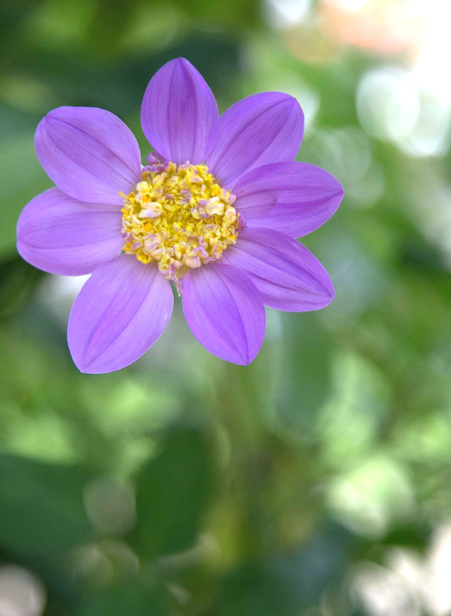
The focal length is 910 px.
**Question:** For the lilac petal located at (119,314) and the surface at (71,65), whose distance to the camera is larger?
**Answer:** I think the surface at (71,65).

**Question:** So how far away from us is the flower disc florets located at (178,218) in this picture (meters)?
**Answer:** 0.216 meters.

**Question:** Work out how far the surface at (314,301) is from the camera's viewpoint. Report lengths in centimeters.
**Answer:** Depth: 18.8 centimeters.

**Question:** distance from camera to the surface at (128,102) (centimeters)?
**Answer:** The camera is 28.4 centimeters from the surface at (128,102).

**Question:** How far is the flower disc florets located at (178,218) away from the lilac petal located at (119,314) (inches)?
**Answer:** 1.4 inches

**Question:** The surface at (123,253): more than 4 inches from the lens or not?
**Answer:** yes

